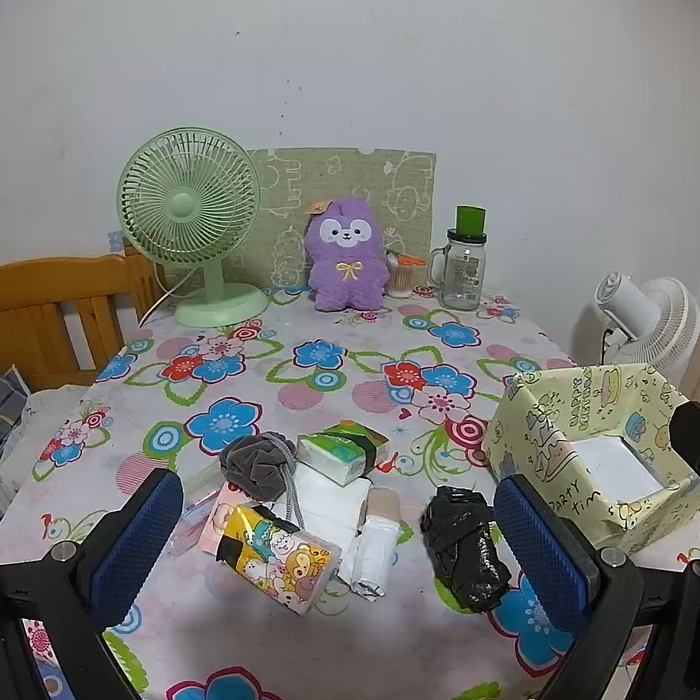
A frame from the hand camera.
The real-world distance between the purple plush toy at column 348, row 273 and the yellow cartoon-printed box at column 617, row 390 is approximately 45 centimetres.
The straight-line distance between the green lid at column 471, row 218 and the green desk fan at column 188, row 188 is 45 centimetres.
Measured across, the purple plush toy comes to 13 centimetres.
